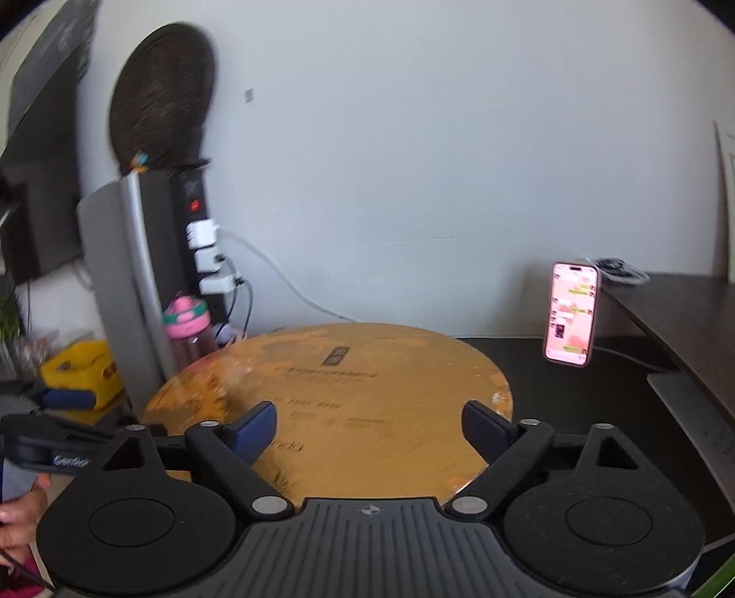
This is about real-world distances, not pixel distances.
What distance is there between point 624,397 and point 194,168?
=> 865 mm
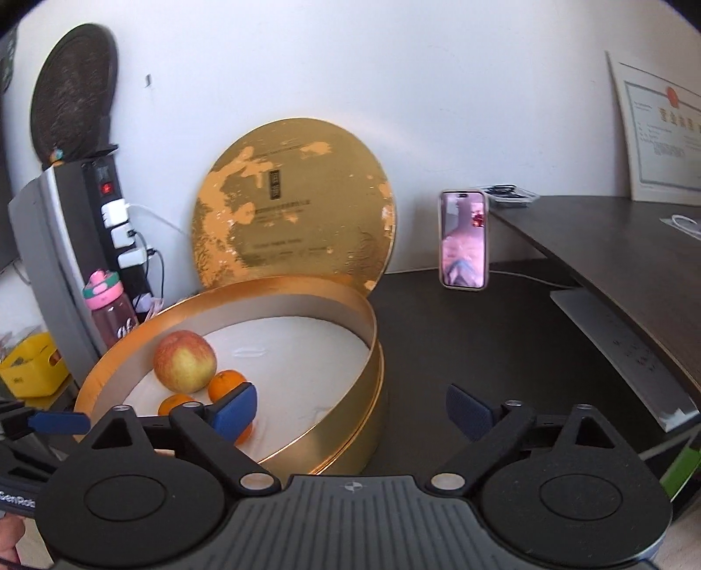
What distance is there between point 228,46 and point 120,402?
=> 641 mm
